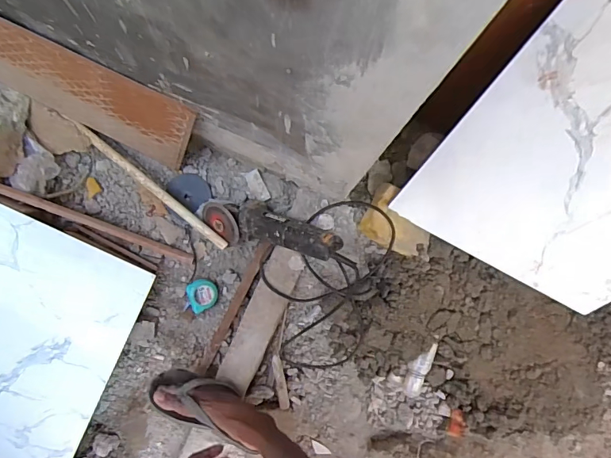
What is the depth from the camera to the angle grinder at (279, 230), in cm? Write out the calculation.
Opposite edges: (198, 214), (342, 240)
True size across the view ~ 28.7 cm
Apparent size = sqrt((342 - 198)**2 + (240 - 214)**2) = 146 px
Focal length ~ 450 px
Depth = focal length * true size / apparent size = 450 * 28.7 / 146 = 88.5 cm
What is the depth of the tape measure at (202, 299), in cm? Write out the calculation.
Opposite edges: (200, 278), (200, 315)
True size across the view ~ 8.1 cm
Apparent size = 315 - 278 = 37 px
Depth = focal length * true size / apparent size = 450 * 8.1 / 37 = 98.5 cm
